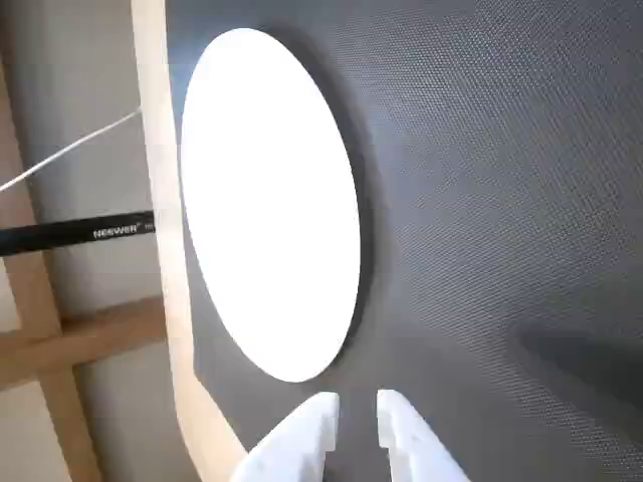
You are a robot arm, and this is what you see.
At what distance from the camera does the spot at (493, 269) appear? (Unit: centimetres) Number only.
14.7
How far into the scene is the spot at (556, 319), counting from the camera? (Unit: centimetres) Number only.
13.6
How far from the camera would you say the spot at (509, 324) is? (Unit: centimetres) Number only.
14.8
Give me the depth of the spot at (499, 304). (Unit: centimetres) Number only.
14.9
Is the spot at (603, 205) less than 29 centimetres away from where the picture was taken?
yes
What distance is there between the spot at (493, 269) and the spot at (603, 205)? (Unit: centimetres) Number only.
3.9
